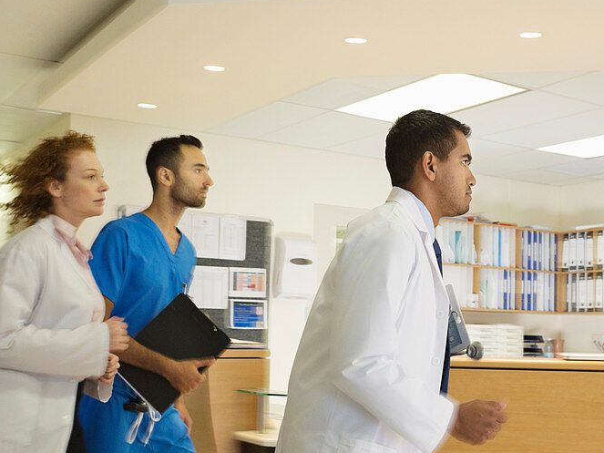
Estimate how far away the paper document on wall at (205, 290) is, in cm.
619.9
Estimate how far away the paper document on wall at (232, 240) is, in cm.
633.2
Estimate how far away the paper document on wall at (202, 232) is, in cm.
622.3
